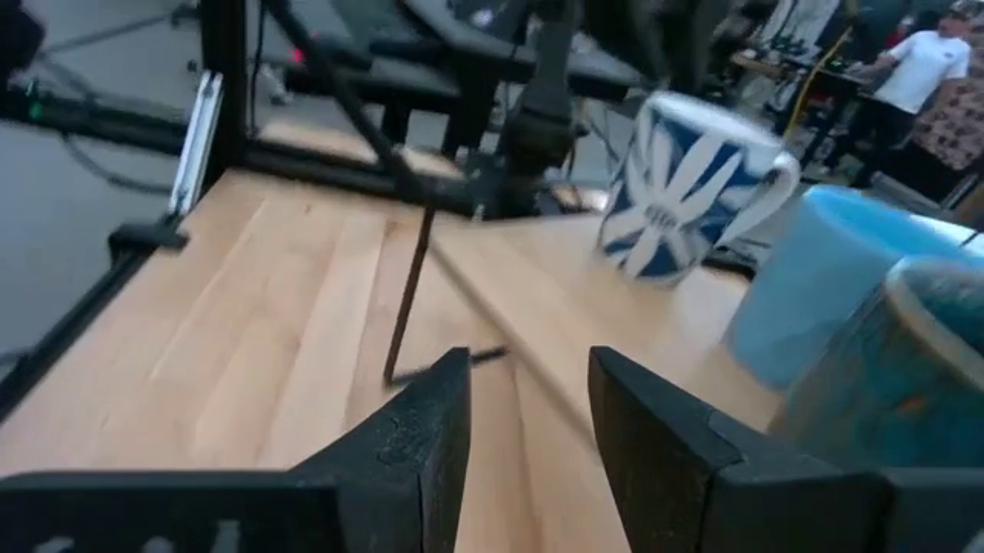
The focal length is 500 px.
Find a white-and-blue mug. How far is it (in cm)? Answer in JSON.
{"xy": [709, 171], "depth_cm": 27.8}
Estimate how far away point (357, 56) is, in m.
0.822
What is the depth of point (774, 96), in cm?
405.8
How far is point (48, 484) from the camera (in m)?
0.035
